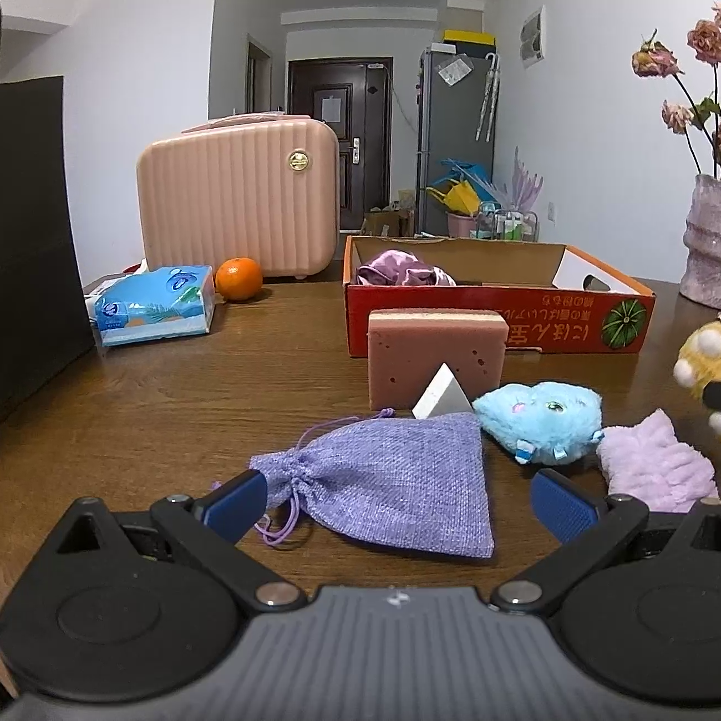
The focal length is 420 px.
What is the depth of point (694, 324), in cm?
50.9
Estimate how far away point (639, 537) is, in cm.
8.0
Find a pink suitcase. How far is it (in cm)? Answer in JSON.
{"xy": [250, 186], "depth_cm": 49.6}
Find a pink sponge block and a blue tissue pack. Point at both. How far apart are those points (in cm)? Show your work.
Pink sponge block: at (410, 344), depth ≈ 28.3 cm
Blue tissue pack: at (167, 301), depth ≈ 38.6 cm
Gap across the image ≈ 25.9 cm
Depth gap = 38.6 - 28.3 = 10.3 cm
Distance = sqrt(gap across the image^2 + depth gap^2) = sqrt(25.9^2 + 10.3^2) = 27.9 cm
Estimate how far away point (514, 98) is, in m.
2.139
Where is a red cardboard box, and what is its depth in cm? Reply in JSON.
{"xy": [561, 299], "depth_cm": 36.4}
